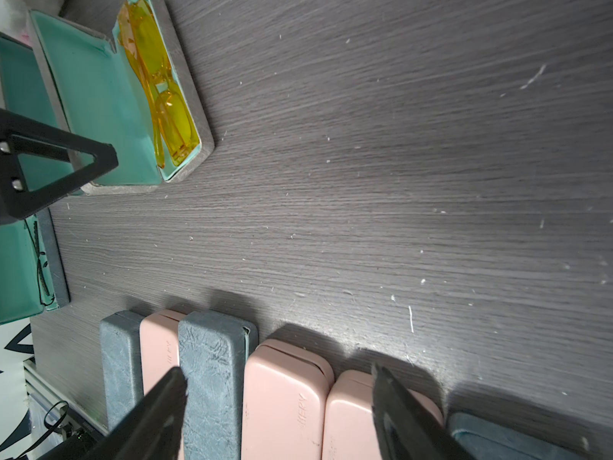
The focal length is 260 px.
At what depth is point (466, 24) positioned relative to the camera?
0.478 ft

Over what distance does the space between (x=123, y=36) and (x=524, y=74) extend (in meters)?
0.316

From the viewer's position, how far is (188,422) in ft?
0.784

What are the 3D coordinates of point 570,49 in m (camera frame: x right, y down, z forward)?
(0.122, -0.078, 0.131)

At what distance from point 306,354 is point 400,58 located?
20.1 cm

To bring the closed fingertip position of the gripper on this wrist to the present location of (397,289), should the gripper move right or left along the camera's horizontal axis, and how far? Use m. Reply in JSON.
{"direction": "right", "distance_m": 0.066}

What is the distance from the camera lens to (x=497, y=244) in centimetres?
15.0

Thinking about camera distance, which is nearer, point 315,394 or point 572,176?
point 572,176

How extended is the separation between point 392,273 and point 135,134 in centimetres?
25.4

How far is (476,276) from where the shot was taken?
0.156 m

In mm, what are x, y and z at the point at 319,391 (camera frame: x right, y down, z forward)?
(8, 103, 177)

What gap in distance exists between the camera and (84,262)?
384 millimetres

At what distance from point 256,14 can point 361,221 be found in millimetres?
172

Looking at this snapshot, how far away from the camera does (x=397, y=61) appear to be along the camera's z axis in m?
0.162

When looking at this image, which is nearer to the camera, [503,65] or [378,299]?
[503,65]

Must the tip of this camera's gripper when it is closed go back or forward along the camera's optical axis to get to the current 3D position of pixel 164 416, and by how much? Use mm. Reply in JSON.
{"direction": "back", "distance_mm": 22}

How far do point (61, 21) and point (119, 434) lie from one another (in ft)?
1.045

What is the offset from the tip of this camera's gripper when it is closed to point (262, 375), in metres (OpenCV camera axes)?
(-0.027, 0.054, 0.101)

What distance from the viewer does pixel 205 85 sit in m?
0.234

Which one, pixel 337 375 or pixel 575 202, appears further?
pixel 337 375

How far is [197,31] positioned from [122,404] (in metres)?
0.381

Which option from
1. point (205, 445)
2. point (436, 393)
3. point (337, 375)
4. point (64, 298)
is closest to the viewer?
point (436, 393)

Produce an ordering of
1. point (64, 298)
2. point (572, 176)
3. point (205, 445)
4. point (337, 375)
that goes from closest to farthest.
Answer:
1. point (572, 176)
2. point (337, 375)
3. point (205, 445)
4. point (64, 298)

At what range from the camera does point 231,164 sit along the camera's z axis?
228 mm

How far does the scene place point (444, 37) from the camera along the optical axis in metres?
0.151

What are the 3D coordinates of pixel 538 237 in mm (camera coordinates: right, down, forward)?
(119, 4, 142)

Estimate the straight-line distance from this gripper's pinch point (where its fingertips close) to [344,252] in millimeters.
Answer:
107
